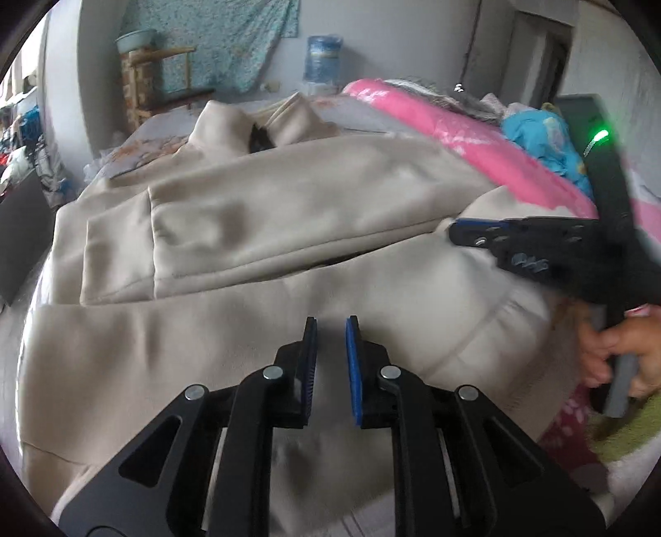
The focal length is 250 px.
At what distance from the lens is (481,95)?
6.771 feet

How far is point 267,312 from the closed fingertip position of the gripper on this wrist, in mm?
34

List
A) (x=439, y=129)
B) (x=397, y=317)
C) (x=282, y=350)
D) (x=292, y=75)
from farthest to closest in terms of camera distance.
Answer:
(x=292, y=75) → (x=439, y=129) → (x=397, y=317) → (x=282, y=350)

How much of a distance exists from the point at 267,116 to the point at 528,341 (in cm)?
38.7

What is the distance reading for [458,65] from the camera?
1808mm

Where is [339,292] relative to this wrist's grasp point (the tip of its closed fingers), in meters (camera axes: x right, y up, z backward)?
(0.005, 0.019, -0.010)

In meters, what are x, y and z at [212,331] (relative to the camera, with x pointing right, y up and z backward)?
(-0.059, -0.034, -0.113)

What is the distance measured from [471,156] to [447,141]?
0.067 meters

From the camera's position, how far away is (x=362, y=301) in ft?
0.458

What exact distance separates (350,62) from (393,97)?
1.574 m

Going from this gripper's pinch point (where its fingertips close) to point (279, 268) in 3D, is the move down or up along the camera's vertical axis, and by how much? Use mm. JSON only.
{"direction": "up", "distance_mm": 32}

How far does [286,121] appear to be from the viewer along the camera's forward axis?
0.285 m

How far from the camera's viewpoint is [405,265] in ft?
0.521

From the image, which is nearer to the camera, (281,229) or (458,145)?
(281,229)

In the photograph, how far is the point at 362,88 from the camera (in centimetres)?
69.8

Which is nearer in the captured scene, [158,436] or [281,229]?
[158,436]

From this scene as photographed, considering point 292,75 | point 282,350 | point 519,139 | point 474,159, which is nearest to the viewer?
point 282,350

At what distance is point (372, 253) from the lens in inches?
6.42

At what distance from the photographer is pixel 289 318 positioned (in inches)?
4.94

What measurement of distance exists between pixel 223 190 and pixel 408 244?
0.154 m

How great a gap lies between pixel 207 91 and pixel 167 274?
1.415 metres

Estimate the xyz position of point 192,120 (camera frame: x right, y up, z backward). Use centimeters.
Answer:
(-29.9, 30.5, -41.9)

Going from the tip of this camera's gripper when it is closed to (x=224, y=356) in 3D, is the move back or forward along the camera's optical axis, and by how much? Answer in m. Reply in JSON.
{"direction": "back", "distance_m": 0.024}

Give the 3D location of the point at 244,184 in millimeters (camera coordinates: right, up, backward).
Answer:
(-75, 68, -203)

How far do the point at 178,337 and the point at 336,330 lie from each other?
0.082 m

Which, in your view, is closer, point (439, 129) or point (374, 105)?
point (439, 129)

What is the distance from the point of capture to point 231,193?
7.60 inches
